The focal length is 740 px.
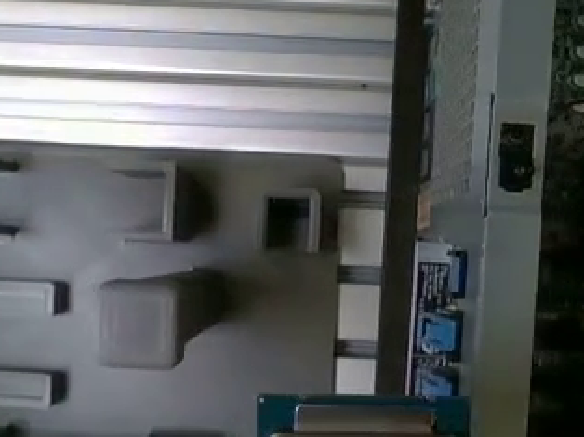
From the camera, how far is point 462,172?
0.256 metres

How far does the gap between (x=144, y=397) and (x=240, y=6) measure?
211 mm

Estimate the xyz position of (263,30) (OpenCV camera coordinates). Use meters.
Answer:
(-0.015, -0.098, 0.393)

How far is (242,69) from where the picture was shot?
1.289ft

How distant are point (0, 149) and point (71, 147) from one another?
1.50 inches

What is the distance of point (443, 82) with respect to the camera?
1.031 ft

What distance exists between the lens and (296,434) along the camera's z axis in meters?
0.153

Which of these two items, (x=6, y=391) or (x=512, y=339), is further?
(x=6, y=391)

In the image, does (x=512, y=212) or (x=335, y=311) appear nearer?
(x=512, y=212)

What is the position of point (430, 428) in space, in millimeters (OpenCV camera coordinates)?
(30, 45, 155)

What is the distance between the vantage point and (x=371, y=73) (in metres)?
0.390

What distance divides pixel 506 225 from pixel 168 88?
0.764ft

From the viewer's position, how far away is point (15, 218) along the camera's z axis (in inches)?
15.32

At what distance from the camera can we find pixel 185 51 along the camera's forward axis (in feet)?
1.295

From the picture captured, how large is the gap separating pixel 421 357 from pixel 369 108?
13.2 cm

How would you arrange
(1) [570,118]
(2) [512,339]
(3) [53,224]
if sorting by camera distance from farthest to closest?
1. (3) [53,224]
2. (1) [570,118]
3. (2) [512,339]

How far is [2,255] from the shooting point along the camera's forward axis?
0.388m

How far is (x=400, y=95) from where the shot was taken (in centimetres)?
37.1

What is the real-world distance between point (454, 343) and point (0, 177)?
0.868 feet

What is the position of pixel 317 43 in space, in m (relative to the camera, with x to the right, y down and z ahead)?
(0.013, -0.091, 0.392)

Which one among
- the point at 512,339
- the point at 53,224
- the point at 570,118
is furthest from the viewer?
the point at 53,224

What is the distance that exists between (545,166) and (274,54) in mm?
150

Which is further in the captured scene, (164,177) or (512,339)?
(164,177)
